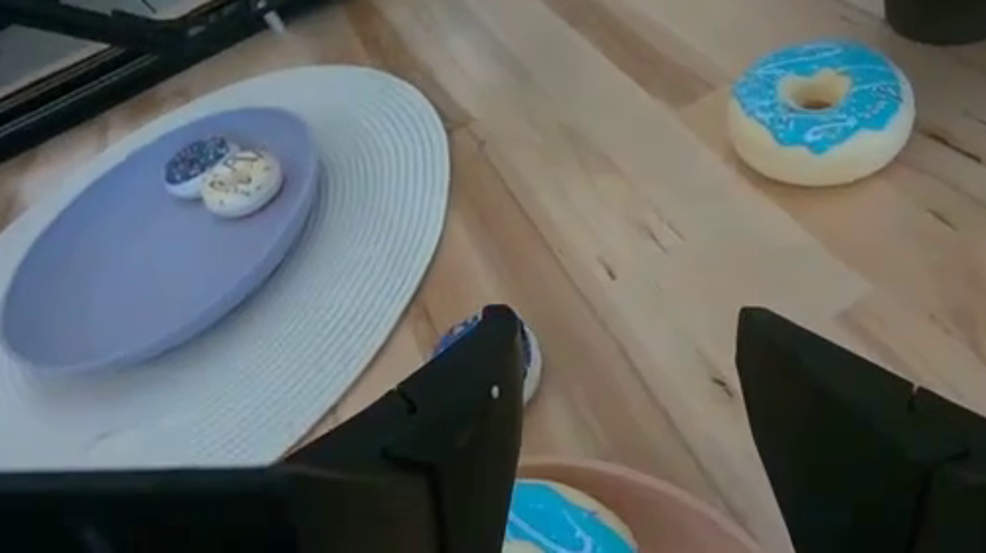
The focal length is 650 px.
Q: Gripper needs to go left or right to reach the blue-iced donut at (570, 532)? Answer in a sentence.
A: That's left.
Q: Tell me the up/down offset of the blue-iced donut at (570, 532) relative to the end effector's line of sight in the wrist image. (in cm) Tell me briefly.
A: Just 9.6 cm down.
Q: Measured only along the gripper's pointing direction, how far away from the fingertips is the blue-iced donut at (570, 532), in cm? Tell me briefly.
A: Something like 4.8 cm.
